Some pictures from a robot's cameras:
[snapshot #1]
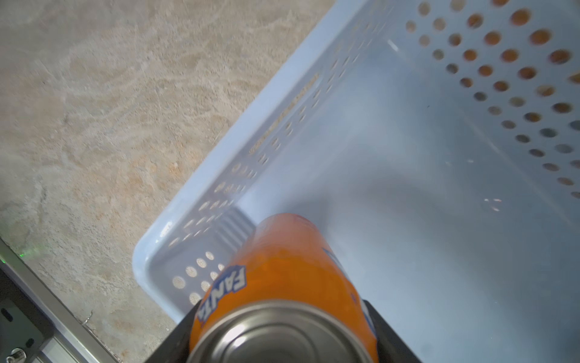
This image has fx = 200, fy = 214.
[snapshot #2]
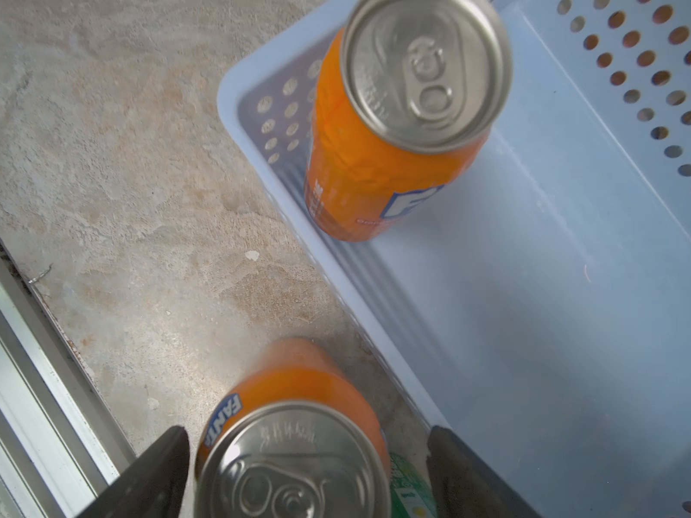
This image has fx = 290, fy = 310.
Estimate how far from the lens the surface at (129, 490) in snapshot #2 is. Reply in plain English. Looks like 2.3 inches.
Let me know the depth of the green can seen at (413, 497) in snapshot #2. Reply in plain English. Depth: 5.7 inches.
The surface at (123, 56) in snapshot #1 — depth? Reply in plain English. Maybe 7.9 inches.
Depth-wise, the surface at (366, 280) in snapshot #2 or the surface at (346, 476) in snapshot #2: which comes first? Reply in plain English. The nearer one is the surface at (346, 476) in snapshot #2.
